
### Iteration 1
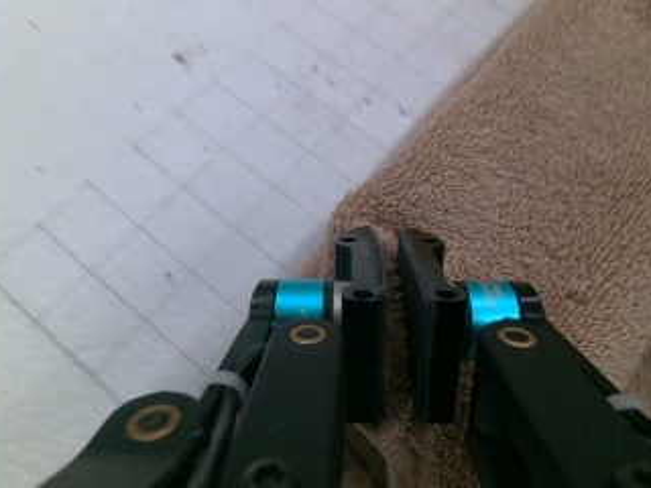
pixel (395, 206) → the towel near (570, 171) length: 0.068 m

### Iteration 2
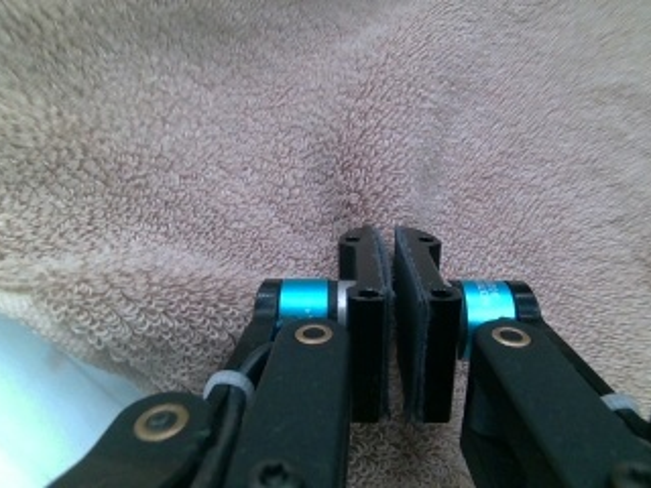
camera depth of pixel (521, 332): 0.069 m
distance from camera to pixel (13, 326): 0.107 m
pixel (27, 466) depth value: 0.099 m
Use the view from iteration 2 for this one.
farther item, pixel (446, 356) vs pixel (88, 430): pixel (88, 430)
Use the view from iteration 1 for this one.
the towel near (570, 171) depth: 0.152 m
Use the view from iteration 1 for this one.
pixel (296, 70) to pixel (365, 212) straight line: 0.076 m
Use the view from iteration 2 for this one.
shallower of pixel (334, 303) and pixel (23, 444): pixel (334, 303)
